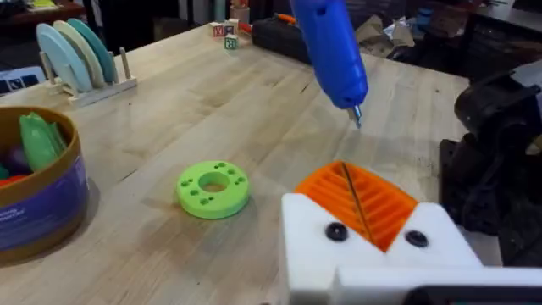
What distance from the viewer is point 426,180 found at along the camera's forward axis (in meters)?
0.459

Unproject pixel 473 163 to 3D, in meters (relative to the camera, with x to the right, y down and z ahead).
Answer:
(0.254, 0.010, 0.382)

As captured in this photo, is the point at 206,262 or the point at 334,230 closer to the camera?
the point at 334,230

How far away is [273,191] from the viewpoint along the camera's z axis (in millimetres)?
404

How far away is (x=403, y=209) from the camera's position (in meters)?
0.127

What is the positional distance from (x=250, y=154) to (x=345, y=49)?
0.235m

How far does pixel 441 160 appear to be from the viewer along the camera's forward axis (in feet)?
1.596

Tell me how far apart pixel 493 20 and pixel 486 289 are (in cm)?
172.6

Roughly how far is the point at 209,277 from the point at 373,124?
0.417 m

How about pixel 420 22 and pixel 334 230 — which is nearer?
pixel 334 230

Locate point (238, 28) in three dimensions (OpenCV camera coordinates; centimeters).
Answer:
(-9.0, -37.9, 91.9)

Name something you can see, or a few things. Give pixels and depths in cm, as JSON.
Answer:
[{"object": "plate rack", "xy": [103, 91], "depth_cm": 54.0}]

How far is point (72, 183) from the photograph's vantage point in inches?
11.39

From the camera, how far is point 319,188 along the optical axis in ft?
0.465

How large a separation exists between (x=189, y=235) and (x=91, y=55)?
34.9 centimetres

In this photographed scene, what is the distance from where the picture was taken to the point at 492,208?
1.265ft

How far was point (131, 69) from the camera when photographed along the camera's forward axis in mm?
654

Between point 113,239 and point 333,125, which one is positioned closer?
point 113,239
